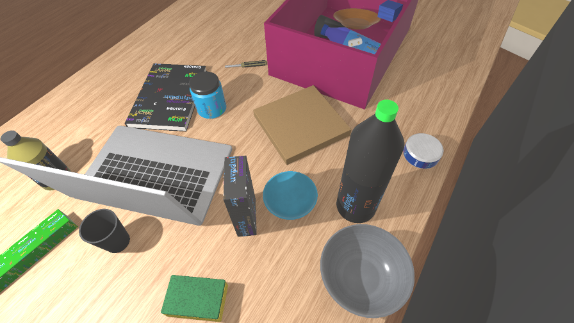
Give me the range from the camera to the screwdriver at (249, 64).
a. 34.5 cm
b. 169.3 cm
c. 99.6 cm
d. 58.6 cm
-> c.
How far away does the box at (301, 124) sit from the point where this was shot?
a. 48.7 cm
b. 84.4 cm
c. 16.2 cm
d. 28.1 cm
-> b.
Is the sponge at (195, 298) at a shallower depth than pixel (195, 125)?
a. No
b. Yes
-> b.
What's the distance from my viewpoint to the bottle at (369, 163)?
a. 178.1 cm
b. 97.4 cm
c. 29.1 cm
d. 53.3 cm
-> d.
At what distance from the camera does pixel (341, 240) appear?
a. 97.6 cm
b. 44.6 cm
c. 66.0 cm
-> c.
